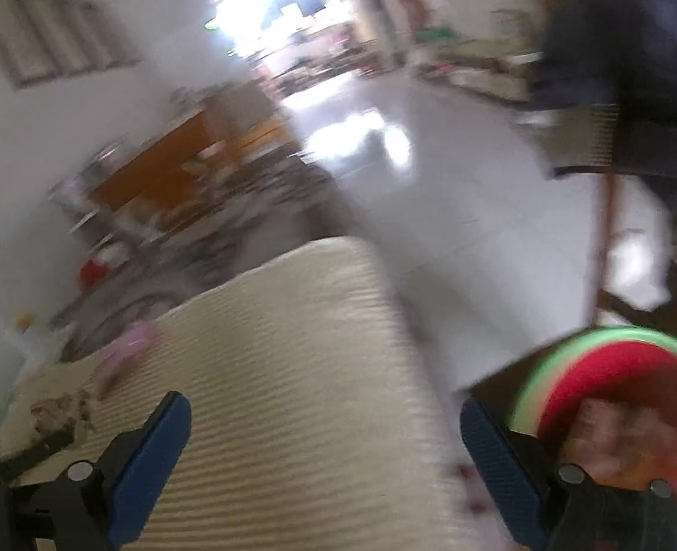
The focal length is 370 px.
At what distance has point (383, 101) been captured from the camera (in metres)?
3.35

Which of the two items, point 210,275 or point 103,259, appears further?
point 103,259

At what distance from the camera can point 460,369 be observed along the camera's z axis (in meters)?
1.08

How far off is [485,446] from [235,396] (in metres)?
0.29

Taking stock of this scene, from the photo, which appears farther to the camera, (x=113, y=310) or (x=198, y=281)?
(x=113, y=310)

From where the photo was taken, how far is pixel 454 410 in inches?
9.83

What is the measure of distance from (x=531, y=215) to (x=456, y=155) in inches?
30.33

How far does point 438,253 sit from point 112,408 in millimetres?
1344

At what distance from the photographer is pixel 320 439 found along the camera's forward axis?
26.4 cm

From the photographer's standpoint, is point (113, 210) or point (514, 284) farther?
point (514, 284)

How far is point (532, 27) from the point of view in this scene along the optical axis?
1.83m

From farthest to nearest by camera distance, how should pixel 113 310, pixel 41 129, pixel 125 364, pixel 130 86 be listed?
1. pixel 130 86
2. pixel 41 129
3. pixel 113 310
4. pixel 125 364

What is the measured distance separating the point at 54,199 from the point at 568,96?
147.2cm

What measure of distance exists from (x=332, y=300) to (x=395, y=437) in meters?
0.17

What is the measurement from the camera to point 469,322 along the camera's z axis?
1188 millimetres

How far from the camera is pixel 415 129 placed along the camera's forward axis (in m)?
2.55

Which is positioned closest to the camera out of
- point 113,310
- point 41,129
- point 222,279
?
point 222,279

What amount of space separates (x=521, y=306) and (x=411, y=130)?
1860 millimetres

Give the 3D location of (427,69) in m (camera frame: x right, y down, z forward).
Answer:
(0.901, -2.083, 3.183)

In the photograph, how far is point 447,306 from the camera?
4.201 feet

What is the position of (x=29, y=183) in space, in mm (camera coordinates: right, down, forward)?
(-1110, -360, 936)

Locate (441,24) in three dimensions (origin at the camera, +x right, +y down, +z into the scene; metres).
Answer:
(1.045, -2.525, 2.925)

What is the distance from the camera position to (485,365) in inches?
41.07
